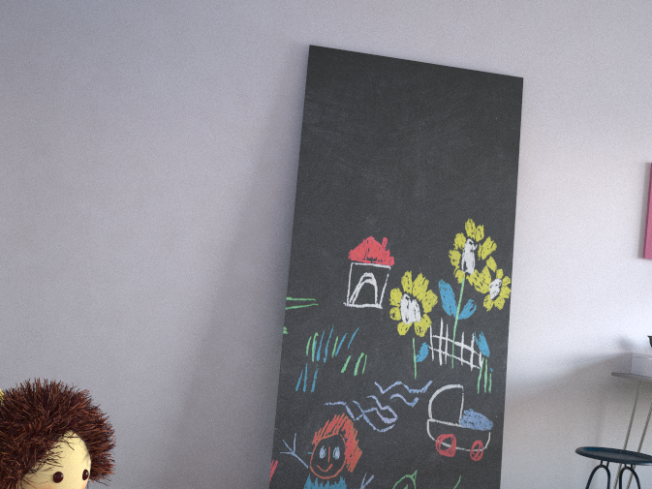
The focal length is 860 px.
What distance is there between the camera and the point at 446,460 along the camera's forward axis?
3.47 meters

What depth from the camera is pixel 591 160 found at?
3859 mm

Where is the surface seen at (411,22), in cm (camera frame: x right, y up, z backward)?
(37, 96, -378)

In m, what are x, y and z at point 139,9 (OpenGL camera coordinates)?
(-0.76, 0.96, -3.61)

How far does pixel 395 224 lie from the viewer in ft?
11.8

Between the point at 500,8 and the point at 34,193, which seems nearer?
the point at 34,193

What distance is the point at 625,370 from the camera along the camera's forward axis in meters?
3.82

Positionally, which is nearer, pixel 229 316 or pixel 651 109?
pixel 229 316

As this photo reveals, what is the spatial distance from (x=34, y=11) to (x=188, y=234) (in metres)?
1.08

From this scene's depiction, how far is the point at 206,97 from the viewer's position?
363cm

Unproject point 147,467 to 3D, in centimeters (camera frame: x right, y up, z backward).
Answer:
(-73, -91, -349)

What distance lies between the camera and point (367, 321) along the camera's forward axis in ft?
11.5

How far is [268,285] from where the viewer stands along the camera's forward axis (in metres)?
3.61

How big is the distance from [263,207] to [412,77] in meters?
0.85

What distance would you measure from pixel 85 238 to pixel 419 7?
5.68ft

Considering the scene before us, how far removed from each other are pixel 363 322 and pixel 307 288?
272 mm

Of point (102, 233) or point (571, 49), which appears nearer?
point (102, 233)

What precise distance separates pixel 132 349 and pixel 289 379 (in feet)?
2.16

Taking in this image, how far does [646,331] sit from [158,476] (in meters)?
2.25

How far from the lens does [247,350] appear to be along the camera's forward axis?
358cm

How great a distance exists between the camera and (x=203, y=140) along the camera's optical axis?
3614 mm
